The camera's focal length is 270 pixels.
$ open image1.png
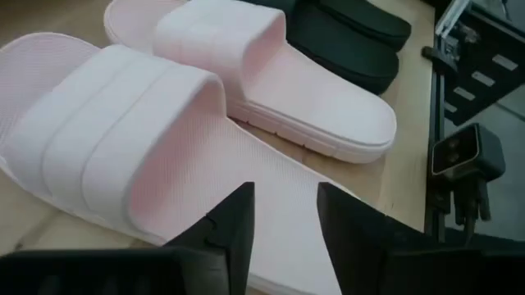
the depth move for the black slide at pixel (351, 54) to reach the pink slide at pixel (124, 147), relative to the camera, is closer
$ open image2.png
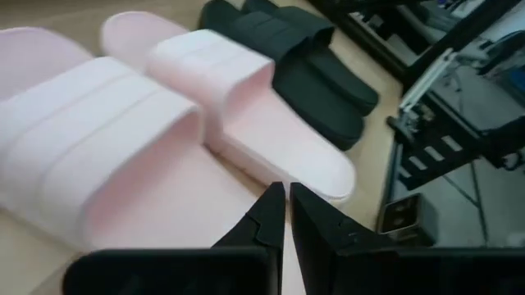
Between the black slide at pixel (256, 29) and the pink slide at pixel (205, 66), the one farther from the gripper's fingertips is the black slide.
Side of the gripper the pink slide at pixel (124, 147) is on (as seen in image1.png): left
